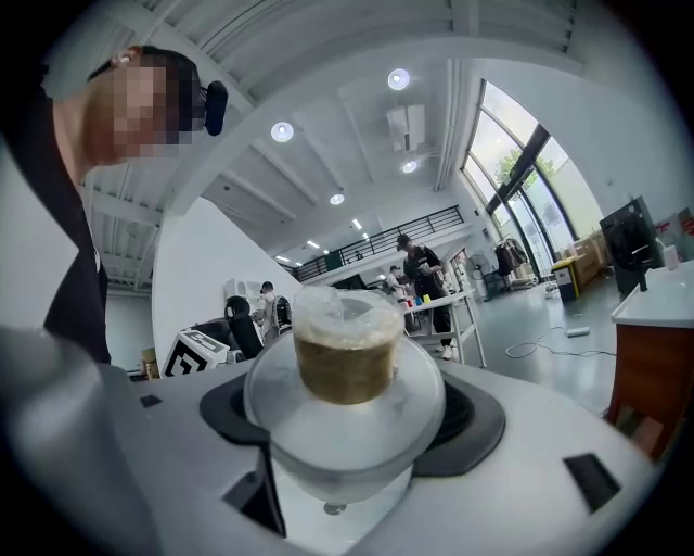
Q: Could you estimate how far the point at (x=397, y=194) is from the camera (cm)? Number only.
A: 615
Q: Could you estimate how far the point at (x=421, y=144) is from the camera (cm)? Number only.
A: 427
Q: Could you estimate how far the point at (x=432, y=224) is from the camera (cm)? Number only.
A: 570
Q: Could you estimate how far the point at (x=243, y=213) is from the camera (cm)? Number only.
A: 584
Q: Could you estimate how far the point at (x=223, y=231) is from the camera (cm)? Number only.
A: 276
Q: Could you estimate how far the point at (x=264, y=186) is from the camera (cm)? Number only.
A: 512
